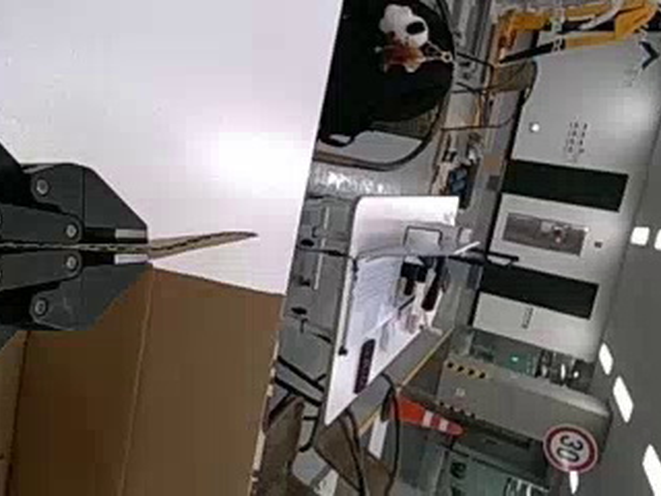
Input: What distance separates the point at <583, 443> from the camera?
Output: 4.185 metres
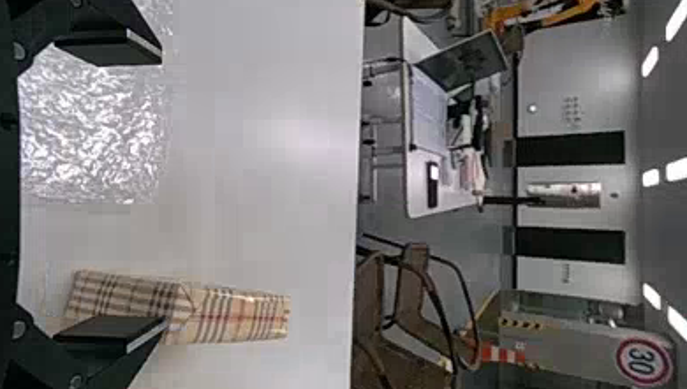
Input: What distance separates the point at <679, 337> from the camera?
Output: 5.845 metres
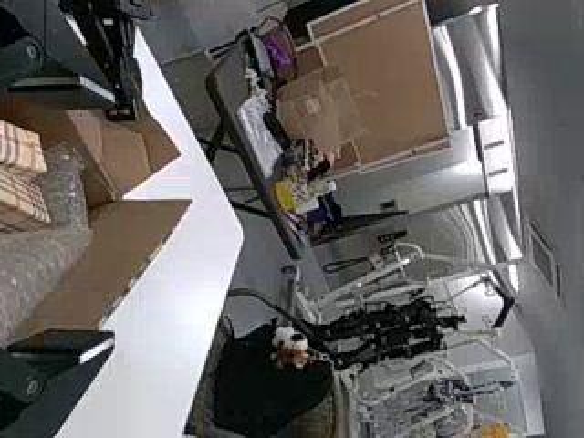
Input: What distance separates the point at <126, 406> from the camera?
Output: 0.451 metres
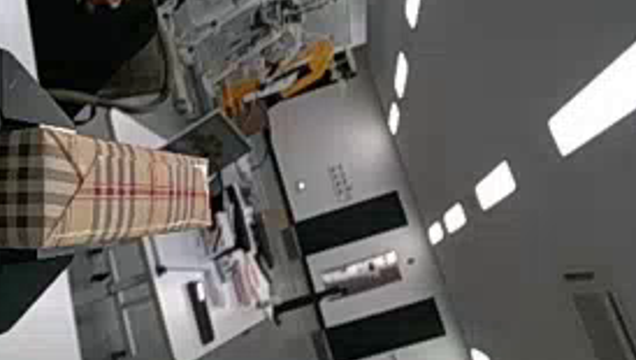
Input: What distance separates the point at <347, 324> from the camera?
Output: 9.612 metres
